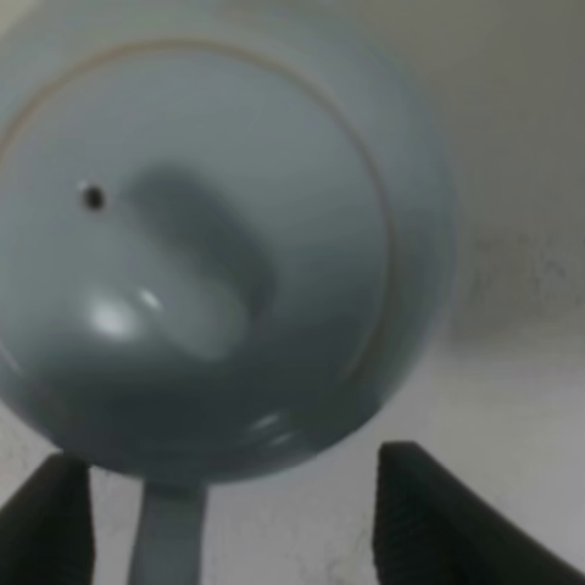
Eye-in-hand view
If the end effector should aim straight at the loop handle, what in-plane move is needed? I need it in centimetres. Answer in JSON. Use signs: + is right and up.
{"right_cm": -0.9, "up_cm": -4.3}
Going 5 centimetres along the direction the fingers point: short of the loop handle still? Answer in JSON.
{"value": false}
